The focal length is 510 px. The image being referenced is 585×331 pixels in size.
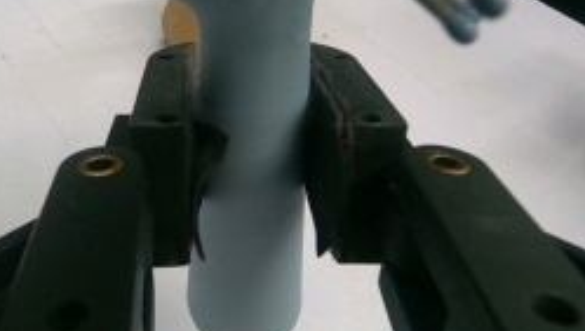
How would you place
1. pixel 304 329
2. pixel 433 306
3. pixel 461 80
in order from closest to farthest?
pixel 433 306 < pixel 304 329 < pixel 461 80

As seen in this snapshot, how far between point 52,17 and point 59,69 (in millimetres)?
49

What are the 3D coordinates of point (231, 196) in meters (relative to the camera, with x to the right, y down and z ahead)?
(-0.012, 0.006, 0.100)

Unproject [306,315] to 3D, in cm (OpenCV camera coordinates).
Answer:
(0.5, 5.8, 20.5)

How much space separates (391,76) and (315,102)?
26.8 cm

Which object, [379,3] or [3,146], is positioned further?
[379,3]

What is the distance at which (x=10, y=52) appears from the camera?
246 millimetres

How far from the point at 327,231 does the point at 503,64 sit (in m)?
0.380

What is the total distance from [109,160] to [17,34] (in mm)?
230

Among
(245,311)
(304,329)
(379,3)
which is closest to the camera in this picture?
(245,311)

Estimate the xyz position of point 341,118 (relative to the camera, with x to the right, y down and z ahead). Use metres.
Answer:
(0.008, -0.008, 0.090)

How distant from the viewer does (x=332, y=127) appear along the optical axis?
9.2 cm

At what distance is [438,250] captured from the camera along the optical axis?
6.9 centimetres

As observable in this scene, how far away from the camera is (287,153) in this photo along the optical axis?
101 mm

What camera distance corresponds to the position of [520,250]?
6.5 cm

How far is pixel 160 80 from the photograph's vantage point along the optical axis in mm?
96

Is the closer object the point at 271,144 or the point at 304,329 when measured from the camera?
the point at 271,144

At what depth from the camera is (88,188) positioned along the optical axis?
6.9 centimetres

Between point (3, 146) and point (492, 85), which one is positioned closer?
point (3, 146)

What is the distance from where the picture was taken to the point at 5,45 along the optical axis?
0.248 metres

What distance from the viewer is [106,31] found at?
28.5 centimetres
